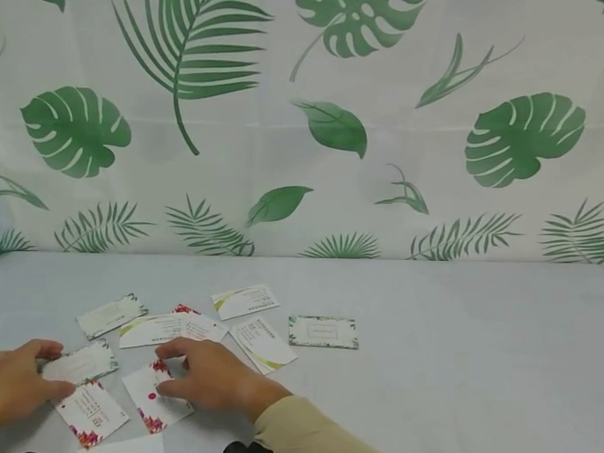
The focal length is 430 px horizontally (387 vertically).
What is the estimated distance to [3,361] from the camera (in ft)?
1.373

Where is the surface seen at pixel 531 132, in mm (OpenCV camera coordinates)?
(286, -131, 592)

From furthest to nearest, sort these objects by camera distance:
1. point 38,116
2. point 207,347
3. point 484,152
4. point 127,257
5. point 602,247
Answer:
point 602,247, point 127,257, point 484,152, point 38,116, point 207,347

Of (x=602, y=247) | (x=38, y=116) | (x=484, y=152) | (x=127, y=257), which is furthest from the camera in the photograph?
(x=602, y=247)

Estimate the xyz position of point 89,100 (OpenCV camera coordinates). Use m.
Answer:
(-0.281, -0.186, 0.537)

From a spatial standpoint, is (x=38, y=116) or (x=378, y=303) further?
(x=378, y=303)

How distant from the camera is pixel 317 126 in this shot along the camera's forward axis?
0.564 metres

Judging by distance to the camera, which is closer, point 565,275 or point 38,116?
point 38,116

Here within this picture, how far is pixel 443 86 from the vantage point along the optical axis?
53.6 centimetres

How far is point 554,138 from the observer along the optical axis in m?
0.603

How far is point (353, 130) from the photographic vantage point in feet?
1.880

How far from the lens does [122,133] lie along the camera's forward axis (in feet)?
1.874

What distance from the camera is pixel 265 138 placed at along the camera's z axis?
574 mm

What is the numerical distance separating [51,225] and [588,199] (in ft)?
2.720

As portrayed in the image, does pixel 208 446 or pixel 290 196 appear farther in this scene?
pixel 290 196

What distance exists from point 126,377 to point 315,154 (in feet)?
1.323

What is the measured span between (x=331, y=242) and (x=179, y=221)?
0.819 ft

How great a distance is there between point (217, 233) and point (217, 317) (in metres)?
0.168

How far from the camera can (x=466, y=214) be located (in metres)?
0.687

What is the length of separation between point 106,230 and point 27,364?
0.297m

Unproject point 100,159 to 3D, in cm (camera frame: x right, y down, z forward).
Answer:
(-29.4, -11.0, 59.1)

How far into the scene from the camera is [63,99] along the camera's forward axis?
1.719 feet

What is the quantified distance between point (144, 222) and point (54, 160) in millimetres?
170
